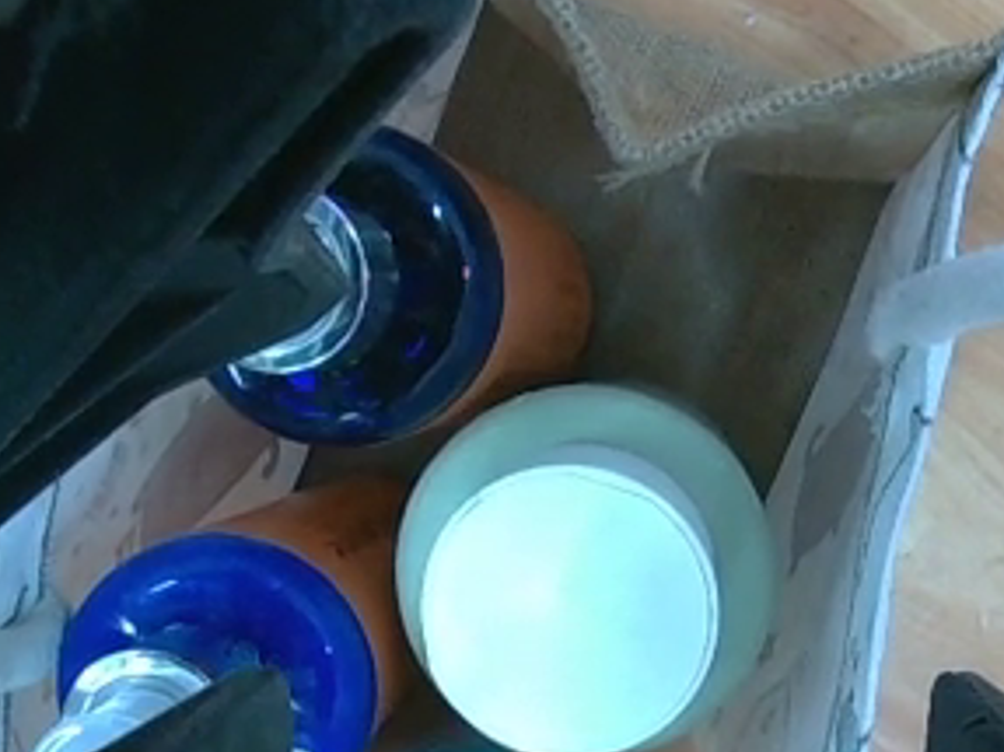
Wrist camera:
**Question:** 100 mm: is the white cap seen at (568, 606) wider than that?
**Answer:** no

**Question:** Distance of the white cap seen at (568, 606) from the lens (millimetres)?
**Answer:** 212 mm

